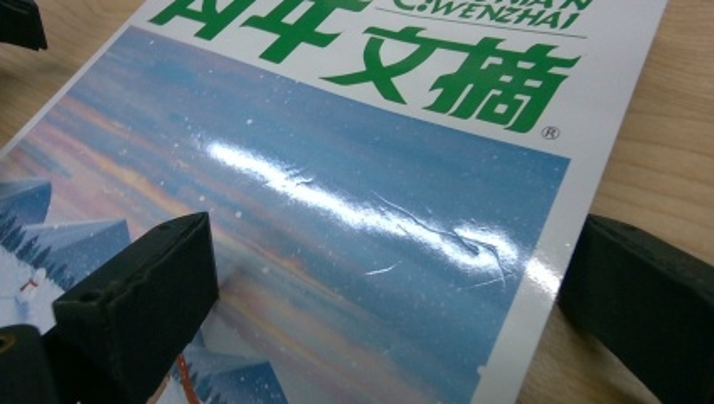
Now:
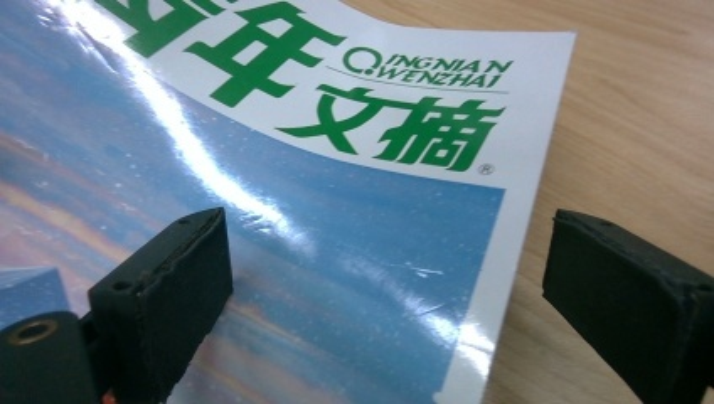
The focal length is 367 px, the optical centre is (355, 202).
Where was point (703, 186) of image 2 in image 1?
out of view
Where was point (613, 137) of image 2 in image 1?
out of view
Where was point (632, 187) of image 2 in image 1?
out of view
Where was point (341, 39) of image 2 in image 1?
out of view
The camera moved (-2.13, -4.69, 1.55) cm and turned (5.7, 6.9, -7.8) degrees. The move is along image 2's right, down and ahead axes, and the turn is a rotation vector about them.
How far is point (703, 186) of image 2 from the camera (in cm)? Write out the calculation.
Same point in image 1: out of view, so can't triangulate
Estimated depth: about 13.5 cm
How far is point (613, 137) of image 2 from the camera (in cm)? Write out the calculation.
Same point in image 1: out of view, so can't triangulate
Estimated depth: about 14.7 cm
